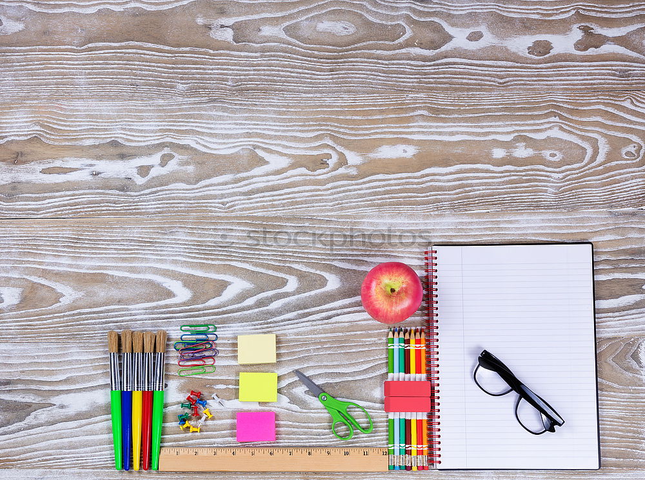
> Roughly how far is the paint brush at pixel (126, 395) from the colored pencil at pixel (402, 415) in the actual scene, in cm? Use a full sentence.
The paint brush at pixel (126, 395) and the colored pencil at pixel (402, 415) are 36.8 cm apart.
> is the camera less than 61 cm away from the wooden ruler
no
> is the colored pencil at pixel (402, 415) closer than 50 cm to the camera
no
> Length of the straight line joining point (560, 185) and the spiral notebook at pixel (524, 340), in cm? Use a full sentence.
Measured in 3D, the distance from point (560, 185) to the spiral notebook at pixel (524, 340) is 21.7 cm.
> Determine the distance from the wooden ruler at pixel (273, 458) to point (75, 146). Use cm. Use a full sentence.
Point (75, 146) lies at a distance from the wooden ruler at pixel (273, 458) of about 50.8 cm.
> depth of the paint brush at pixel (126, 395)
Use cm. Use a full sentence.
The distance between the camera and the paint brush at pixel (126, 395) comes out to 77.1 cm.
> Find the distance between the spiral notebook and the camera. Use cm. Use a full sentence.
The range from the camera to the spiral notebook is 77.4 cm.
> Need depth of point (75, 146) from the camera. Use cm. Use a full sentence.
From the viewpoint of this photo, point (75, 146) is 80.5 cm away.
